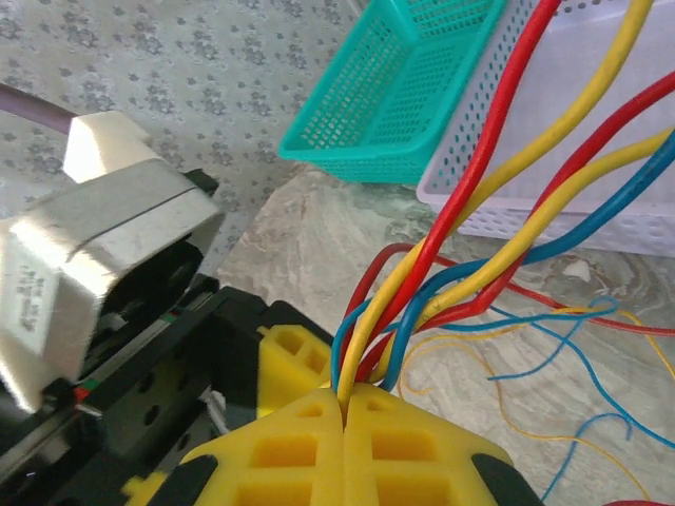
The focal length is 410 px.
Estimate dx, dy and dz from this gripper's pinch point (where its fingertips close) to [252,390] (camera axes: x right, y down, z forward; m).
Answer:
(-0.034, 0.017, 0.064)

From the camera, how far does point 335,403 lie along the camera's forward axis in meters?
0.083

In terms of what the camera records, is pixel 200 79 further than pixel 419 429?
Yes

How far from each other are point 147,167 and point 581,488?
325 millimetres

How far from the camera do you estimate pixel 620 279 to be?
32.4cm

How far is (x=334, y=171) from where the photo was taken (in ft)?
1.868

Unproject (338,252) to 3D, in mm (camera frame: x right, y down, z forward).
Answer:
(-1, -1, 546)

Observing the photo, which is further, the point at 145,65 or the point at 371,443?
the point at 145,65

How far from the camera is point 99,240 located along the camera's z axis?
0.271 ft

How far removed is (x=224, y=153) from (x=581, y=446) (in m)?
0.660

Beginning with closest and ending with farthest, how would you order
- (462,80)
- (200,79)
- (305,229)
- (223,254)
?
(462,80) < (305,229) < (200,79) < (223,254)

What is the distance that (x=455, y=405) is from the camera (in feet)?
1.153

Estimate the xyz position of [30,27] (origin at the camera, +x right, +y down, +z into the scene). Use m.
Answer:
(-0.403, -0.295, 0.534)

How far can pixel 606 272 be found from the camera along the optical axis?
0.333m

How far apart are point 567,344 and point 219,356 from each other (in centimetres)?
28.3

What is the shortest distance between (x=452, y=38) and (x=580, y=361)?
20.71 inches

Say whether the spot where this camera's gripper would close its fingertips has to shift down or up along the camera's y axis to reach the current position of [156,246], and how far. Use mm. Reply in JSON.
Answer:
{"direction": "up", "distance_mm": 37}

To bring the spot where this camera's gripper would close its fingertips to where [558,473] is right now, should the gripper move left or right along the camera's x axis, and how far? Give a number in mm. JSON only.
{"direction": "right", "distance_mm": 152}

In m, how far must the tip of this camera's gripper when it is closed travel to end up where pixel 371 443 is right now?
0.025

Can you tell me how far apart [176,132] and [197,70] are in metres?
0.106

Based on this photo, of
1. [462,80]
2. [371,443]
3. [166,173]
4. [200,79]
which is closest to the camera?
[371,443]

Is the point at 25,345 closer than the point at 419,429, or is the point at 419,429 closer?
the point at 419,429

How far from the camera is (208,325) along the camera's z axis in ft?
0.491

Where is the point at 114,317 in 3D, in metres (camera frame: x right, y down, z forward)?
(-0.059, 0.017, 0.108)

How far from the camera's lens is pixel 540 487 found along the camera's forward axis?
0.286 meters

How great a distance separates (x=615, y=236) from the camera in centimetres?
31.2

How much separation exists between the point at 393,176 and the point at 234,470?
0.470 metres
